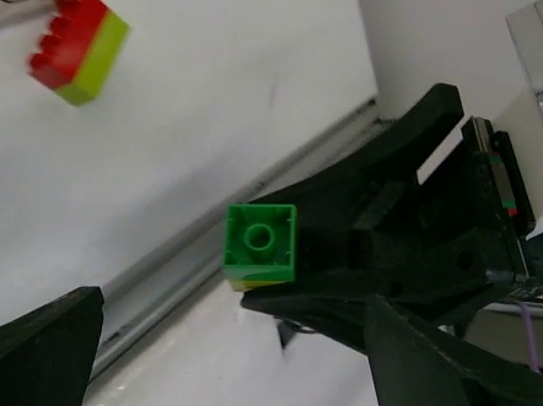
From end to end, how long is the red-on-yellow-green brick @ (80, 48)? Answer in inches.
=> 2.7 in
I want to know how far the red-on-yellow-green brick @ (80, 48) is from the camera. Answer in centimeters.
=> 31.9 cm
